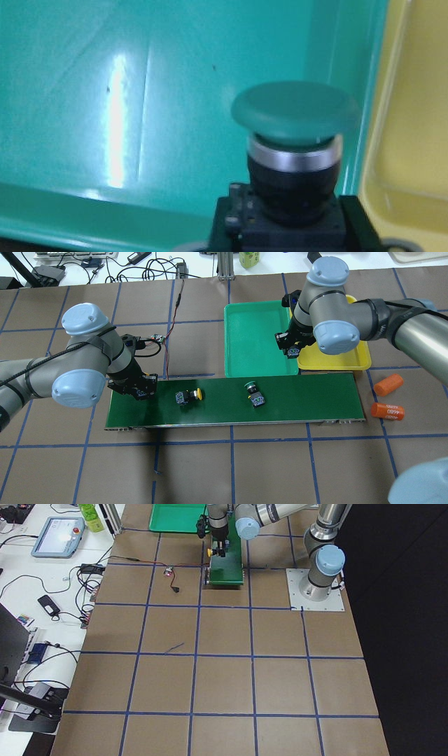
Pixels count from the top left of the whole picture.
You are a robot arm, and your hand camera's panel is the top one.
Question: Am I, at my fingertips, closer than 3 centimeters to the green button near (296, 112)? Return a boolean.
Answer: False

